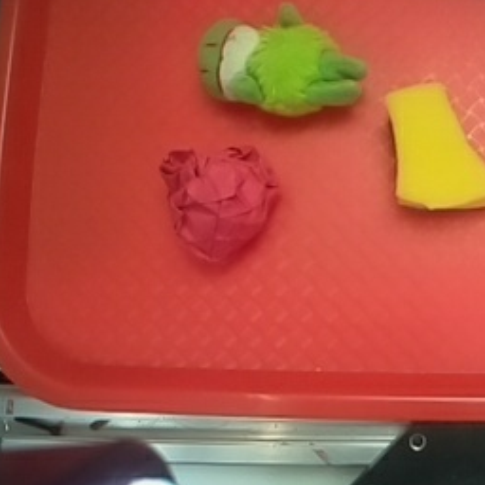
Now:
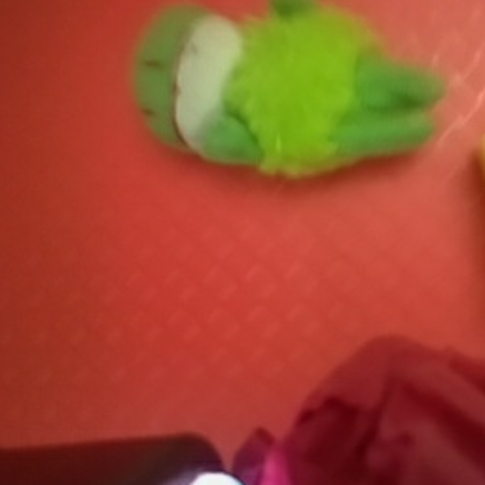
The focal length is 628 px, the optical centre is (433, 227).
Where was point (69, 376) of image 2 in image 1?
[129, 234]
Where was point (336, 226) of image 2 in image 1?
[303, 155]
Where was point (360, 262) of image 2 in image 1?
[315, 177]
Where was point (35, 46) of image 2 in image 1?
[137, 38]
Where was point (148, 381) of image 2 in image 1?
[178, 241]
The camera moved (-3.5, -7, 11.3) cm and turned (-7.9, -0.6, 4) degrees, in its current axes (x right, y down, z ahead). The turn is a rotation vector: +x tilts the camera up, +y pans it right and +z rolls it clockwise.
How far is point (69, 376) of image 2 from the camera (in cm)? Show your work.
Same point in image 1: (129, 234)
Lens distortion: too large to triangulate
Depth: about 17.7 cm
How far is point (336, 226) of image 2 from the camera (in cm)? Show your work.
Same point in image 1: (303, 155)
Lens distortion: small
Corrected for the turn = (303, 155) rotated by (7.9, 0.6, -4) degrees = (299, 75)
Shift in y = 75 - 226 = -151 px
Pixels from centre = 75 - 227 = -152 px
Depth = (focal length * move down - pixels from centre * move ahead) / shift = (628 * (-7) - (-152) * 11.3) / (-151) = (-4396 - (-1717.6)) / (-151) = -2678.4 / (-151) = 17.7 cm
